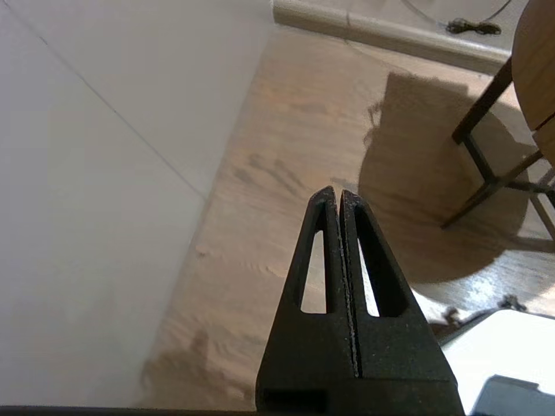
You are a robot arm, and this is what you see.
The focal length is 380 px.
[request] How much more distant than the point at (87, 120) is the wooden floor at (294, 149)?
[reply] 479 mm behind.
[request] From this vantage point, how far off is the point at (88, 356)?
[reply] It's roughly 620 mm from the lens.
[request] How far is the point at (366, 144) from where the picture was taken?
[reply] It's roughly 934 mm from the lens.
